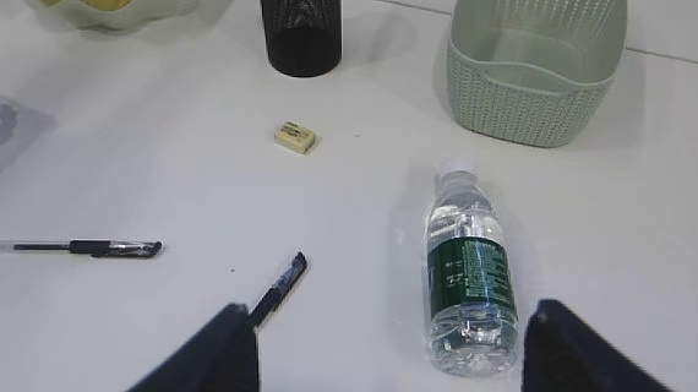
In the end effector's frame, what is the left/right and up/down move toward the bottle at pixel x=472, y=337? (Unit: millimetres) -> Right: 58mm, down: 175mm.
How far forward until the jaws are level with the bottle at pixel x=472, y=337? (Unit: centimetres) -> Approximately 21.6cm.
